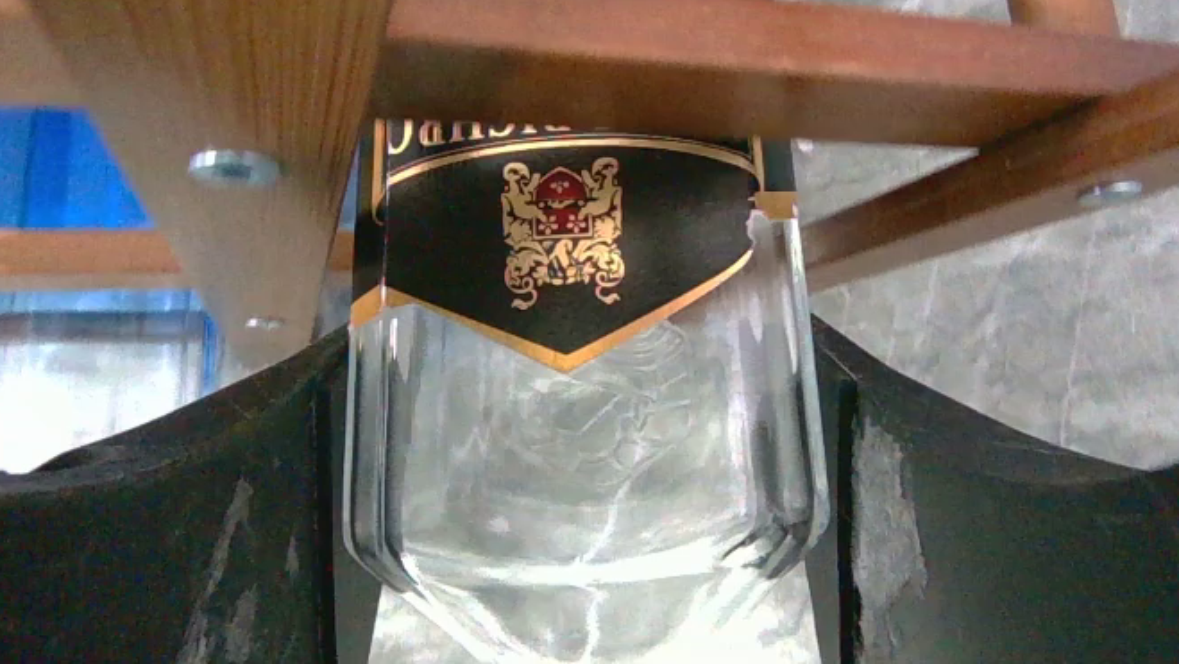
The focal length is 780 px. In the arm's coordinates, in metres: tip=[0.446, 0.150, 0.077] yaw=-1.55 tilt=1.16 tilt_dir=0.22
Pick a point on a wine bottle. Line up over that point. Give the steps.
Wine bottle: pixel (576, 255)
Where the gripper would land: (603, 328)
Gap right in the picture ≈ 0.020 m (as if seen from straight overhead; perspective puts the point's pixel left of the landing spot)
Gap up in the picture ≈ 0.004 m
Picture right, in the arm's axes = (cos(yaw), sin(yaw)) = (cos(-1.55), sin(-1.55)) = (0.021, -1.000)
Picture up, in the arm's axes = (-sin(yaw), cos(yaw)) = (1.000, 0.021)
Move = gap right × picture right + gap up × picture up = 0.020 × (0.021, -1.000) + 0.004 × (1.000, 0.021) = (0.004, -0.020) m
Goal = tip + move = (0.446, 0.150) + (0.004, -0.020) = (0.450, 0.130) m
Distance to move = √(0.004² + (-0.020)²) = 0.02040 m
Already lined up (within 0.02 m)? 0.02040 ≥ 0.02, so no
